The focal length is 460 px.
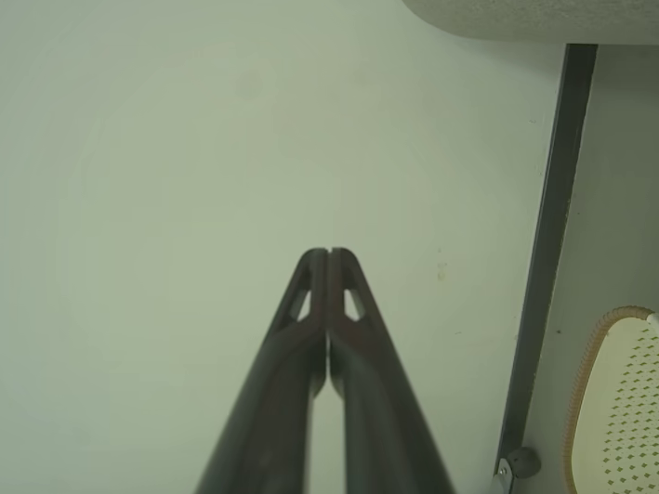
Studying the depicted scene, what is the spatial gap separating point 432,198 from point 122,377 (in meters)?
0.561

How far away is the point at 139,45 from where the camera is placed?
540 millimetres

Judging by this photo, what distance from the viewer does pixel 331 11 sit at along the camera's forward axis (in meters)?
0.549

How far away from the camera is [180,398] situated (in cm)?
77.5

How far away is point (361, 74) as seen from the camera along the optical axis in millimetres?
587

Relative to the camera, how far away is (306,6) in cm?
54.4

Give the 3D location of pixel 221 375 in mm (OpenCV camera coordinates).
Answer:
(-179, 214, 768)

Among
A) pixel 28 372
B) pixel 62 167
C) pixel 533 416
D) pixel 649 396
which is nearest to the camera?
pixel 649 396

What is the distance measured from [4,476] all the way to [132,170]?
60.5 centimetres

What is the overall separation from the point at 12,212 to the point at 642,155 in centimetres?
80.3

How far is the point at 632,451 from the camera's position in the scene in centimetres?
53.7

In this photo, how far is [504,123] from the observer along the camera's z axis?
0.642 m

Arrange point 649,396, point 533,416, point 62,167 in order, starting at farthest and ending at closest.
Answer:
point 533,416, point 62,167, point 649,396

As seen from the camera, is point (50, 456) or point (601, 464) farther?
point (50, 456)

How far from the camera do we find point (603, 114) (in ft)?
2.014

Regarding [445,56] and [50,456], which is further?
[50,456]

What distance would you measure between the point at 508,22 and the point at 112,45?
43.9 cm

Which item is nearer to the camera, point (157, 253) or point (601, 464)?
point (601, 464)

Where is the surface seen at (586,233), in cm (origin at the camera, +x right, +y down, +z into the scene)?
(38.7, -2.1, 67.7)

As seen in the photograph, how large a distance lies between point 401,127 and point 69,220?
1.506 ft

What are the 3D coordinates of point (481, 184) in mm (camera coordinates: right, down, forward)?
(226, -94, 678)

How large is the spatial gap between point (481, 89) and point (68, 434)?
841 mm

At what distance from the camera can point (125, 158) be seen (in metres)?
0.594
